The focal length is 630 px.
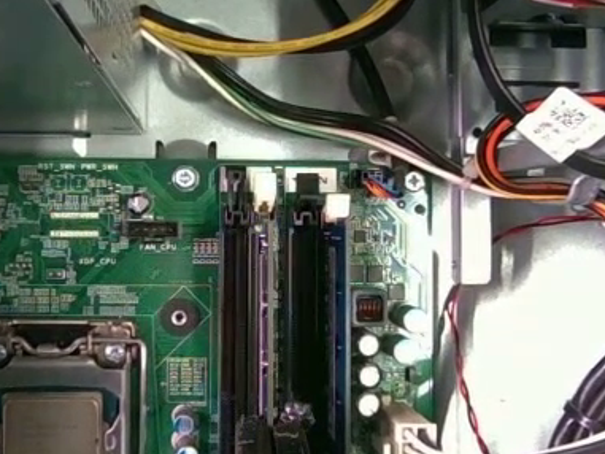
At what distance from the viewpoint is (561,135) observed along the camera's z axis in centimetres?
14.0

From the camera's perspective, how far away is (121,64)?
14.2 cm

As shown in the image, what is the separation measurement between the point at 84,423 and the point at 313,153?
110mm

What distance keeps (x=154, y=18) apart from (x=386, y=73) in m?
0.081

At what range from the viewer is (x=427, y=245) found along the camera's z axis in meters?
0.208

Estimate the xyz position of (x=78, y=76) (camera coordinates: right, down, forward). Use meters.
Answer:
(-0.044, -0.030, 0.119)

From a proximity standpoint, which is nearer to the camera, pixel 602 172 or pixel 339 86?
pixel 602 172

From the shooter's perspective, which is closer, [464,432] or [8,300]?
[8,300]

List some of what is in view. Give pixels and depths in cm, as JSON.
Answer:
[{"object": "square silver processor", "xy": [51, 446], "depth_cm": 18.4}, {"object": "green motherboard", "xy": [45, 223], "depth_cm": 18.8}]

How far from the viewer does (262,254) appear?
7.63 inches

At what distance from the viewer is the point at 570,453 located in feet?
0.526

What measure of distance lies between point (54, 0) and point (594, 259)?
20.9 centimetres

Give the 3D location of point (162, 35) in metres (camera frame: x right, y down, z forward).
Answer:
(-0.041, -0.056, 0.178)

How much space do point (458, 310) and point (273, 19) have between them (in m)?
0.116

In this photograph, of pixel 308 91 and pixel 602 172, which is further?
pixel 308 91

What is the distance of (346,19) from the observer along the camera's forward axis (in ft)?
0.690

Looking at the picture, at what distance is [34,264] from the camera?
188mm

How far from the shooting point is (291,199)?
194 mm
